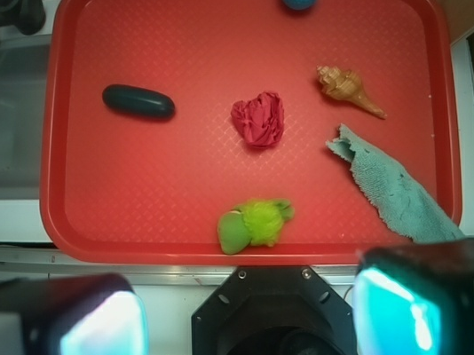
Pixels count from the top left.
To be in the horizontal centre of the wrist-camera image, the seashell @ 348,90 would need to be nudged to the left.
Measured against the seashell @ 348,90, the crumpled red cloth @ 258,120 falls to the left in the image.
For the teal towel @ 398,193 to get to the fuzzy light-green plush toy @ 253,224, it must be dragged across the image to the left.
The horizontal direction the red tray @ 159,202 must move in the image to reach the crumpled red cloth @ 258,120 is right.
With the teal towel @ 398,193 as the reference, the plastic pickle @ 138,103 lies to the left in the picture.
